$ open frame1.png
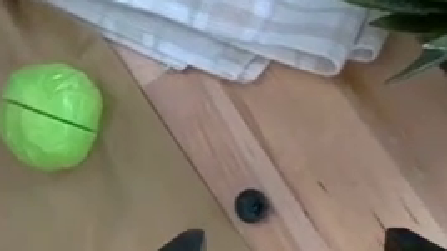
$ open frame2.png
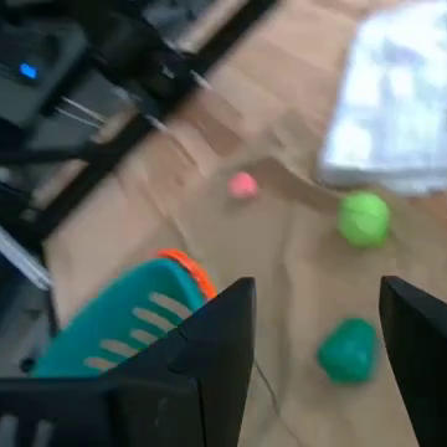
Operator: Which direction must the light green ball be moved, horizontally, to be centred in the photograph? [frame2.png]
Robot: Left
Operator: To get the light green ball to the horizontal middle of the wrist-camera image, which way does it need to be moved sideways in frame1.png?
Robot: Right
